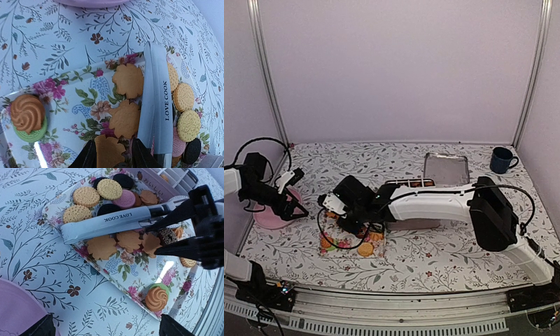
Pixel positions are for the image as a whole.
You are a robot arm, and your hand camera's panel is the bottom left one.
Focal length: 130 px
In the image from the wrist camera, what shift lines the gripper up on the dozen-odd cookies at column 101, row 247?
0.3 inches left, then 0.8 inches up

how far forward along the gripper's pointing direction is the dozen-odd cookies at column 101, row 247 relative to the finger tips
4.6 inches

